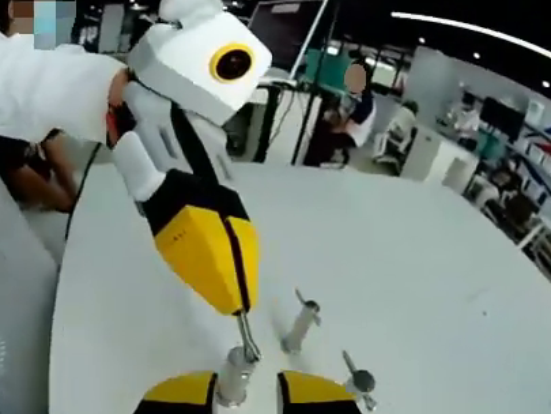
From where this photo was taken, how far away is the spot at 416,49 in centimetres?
449.1
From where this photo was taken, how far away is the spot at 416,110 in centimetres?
375.2
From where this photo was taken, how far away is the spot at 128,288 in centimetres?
26.1
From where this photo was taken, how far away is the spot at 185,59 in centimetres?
14.3
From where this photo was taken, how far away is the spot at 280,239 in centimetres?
40.5
